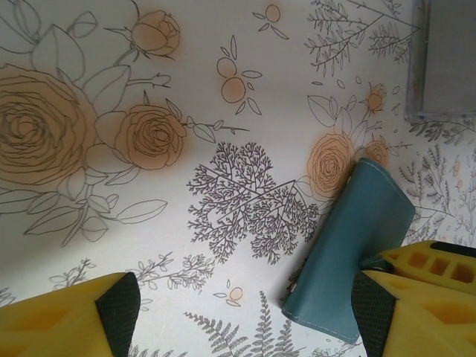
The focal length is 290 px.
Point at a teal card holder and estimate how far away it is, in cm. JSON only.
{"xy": [369, 221], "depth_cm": 18.2}
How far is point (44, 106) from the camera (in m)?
0.097
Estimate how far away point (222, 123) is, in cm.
13.2
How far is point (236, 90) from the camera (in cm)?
13.3
